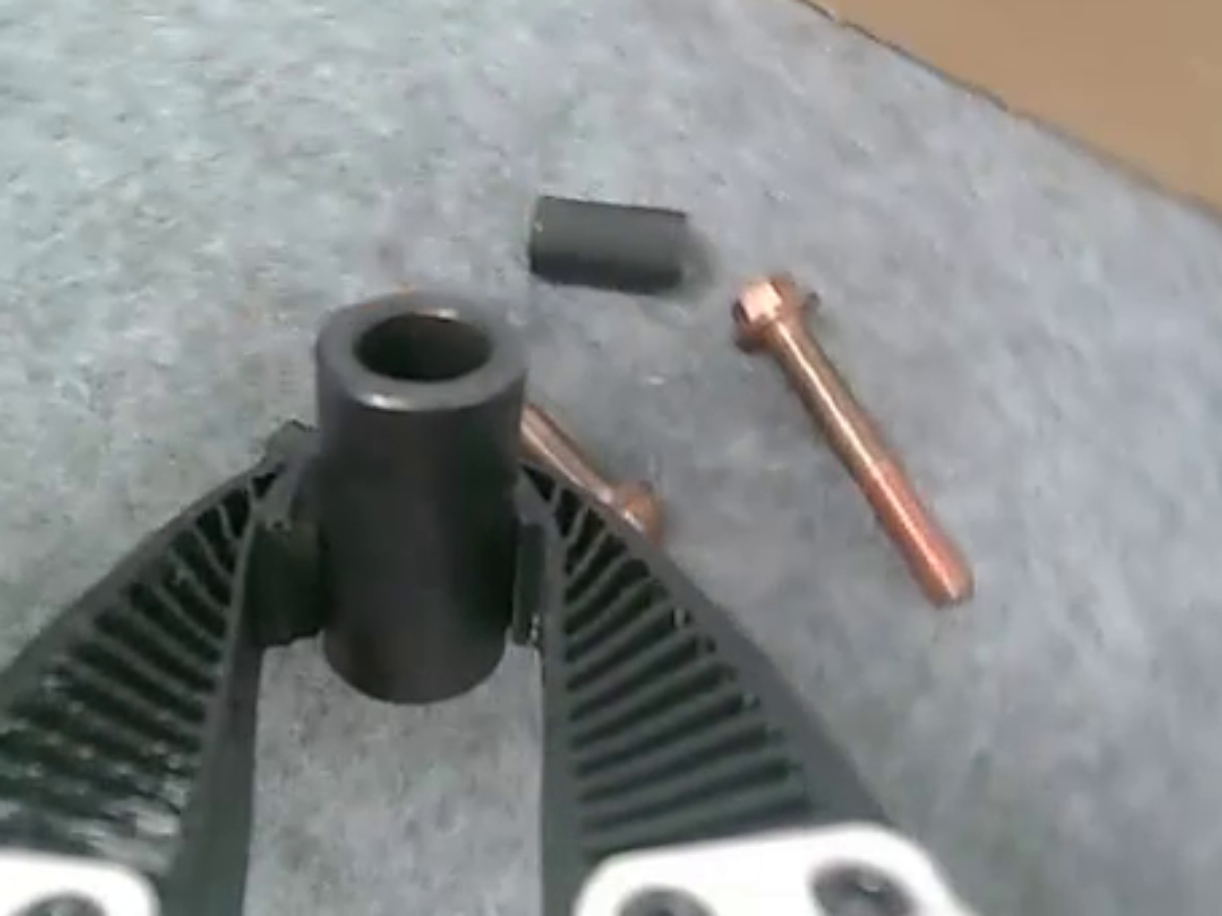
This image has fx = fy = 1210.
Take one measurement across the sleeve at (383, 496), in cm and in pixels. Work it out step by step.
Actual size ~ 1.9 cm
Edges: (312, 495), (511, 498)
Size in pixels = sqrt((511 - 312)**2 + (498 - 495)**2) = 199 px
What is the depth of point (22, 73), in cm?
30.2
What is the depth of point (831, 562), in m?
0.251
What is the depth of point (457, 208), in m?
0.289
